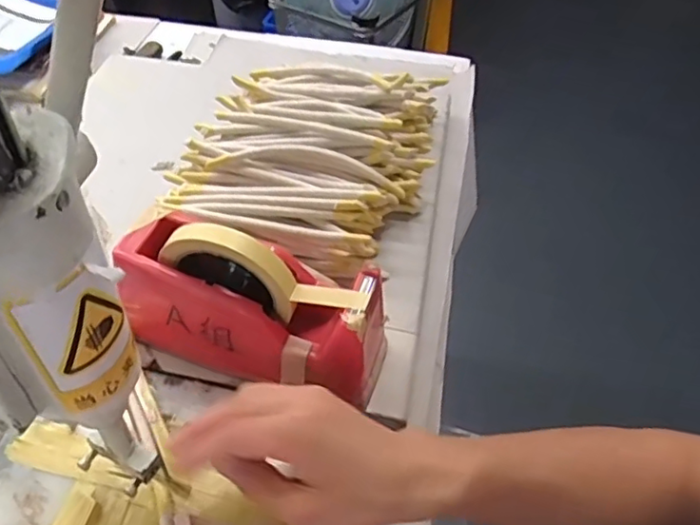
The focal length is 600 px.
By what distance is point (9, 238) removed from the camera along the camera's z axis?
19.3cm

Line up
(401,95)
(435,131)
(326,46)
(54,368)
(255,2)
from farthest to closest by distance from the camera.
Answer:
1. (255,2)
2. (326,46)
3. (435,131)
4. (401,95)
5. (54,368)

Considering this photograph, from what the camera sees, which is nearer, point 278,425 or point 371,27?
point 278,425

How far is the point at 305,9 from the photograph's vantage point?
1.561m

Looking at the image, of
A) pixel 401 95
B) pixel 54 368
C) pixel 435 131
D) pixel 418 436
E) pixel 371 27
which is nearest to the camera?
pixel 54 368

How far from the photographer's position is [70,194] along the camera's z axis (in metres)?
0.211

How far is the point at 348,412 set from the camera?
0.358 m

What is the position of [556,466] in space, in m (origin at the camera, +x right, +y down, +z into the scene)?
(0.132, 0.131, 0.396)

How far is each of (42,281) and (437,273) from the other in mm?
456

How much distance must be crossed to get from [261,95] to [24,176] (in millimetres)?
430

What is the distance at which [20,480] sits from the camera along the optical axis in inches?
15.51

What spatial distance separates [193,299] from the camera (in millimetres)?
415

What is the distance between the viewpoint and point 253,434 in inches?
13.17

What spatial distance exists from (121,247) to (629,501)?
15.00 inches

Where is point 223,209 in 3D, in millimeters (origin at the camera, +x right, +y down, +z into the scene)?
(-113, -47, 526)

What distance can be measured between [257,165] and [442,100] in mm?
268

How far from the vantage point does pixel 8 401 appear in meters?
0.239

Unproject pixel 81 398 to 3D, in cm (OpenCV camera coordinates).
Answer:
(-12.5, 6.4, 27.2)

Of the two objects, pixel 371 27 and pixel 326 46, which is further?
pixel 371 27

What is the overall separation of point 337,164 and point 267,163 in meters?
0.064

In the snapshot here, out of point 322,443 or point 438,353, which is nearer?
point 322,443

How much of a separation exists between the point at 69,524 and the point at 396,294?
0.300 metres

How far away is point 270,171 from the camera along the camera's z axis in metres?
0.546
